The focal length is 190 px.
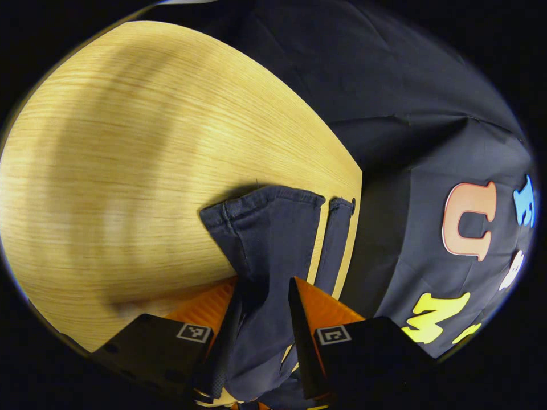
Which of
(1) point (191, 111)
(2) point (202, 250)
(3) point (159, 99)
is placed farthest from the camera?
(2) point (202, 250)

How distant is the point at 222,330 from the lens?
69 mm

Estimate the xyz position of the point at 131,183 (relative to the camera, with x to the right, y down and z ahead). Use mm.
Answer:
(-79, -14, 78)

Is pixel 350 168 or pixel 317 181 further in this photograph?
pixel 350 168

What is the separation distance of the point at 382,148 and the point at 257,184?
617 mm

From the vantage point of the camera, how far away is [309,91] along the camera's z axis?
1.711ft

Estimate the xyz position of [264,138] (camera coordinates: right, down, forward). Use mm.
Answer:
(-8, -73, 164)

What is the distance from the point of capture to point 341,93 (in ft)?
1.601

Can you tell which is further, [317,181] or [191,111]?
[317,181]

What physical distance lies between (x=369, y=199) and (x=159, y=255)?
25.68 inches

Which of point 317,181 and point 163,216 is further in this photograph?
point 317,181

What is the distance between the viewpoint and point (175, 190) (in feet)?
0.333

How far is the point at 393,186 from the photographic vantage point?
52.9 cm

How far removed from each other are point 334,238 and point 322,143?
20.3 centimetres

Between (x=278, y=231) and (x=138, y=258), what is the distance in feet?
0.413

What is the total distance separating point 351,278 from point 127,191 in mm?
727

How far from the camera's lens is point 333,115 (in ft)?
1.906

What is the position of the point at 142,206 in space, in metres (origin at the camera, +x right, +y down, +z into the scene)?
(-0.075, 0.001, 0.085)

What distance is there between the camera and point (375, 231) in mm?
568

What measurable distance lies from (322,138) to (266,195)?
19.6 centimetres

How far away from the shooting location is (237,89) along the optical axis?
0.125 metres

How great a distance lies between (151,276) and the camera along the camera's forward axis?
89mm

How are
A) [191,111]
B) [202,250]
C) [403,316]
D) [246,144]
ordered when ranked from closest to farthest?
1. [191,111]
2. [202,250]
3. [246,144]
4. [403,316]
